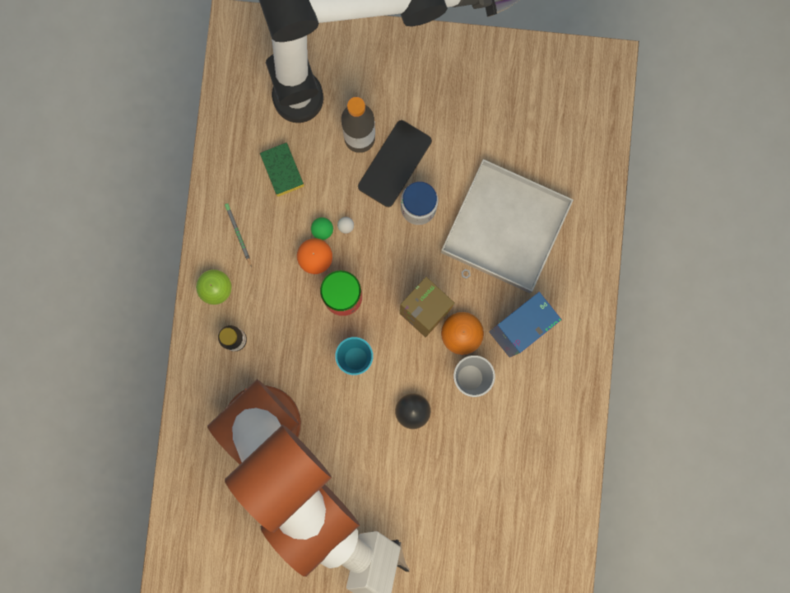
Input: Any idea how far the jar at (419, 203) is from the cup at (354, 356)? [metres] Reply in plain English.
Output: ~0.31 m
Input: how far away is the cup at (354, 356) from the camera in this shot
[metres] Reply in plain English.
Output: Approximately 2.13 m.
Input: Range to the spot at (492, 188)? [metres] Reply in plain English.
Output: I'd estimate 2.16 m.
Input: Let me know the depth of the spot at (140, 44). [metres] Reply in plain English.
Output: Roughly 2.94 m.
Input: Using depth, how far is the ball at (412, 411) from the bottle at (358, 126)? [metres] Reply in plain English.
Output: It's about 0.52 m.
